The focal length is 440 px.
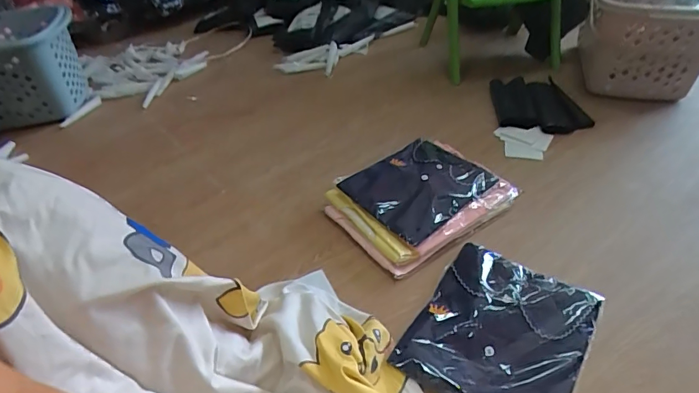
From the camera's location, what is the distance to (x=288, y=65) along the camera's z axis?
1.42m

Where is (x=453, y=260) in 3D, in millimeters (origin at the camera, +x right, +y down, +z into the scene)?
(176, 109, 743)

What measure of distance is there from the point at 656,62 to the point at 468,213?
633 mm

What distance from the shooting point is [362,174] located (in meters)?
0.86

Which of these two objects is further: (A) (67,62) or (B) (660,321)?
(A) (67,62)

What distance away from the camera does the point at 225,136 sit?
3.551 feet

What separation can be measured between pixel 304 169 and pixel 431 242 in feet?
1.16

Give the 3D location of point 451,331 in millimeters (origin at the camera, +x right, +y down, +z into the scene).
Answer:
(147, 195, 635)

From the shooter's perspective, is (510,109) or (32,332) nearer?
(32,332)

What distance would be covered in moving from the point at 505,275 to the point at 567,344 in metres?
0.13

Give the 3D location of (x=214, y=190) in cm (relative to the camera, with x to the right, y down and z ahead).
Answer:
(-29.8, -1.4, 97.0)

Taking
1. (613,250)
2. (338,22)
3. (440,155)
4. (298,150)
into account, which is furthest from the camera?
(338,22)

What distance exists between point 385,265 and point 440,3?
89.0 centimetres

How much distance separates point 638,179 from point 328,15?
1.00 meters

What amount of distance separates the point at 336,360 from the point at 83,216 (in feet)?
1.04

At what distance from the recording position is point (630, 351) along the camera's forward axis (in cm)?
61.6

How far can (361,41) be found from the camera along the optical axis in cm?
146.4

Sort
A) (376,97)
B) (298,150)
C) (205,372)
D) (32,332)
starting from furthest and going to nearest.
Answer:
(376,97) → (298,150) → (205,372) → (32,332)

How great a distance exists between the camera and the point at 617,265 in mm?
729

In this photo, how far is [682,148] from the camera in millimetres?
944

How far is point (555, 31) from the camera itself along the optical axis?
47.32 inches

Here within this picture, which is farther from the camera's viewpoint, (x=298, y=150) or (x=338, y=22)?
(x=338, y=22)

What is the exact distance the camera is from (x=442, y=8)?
130.1cm
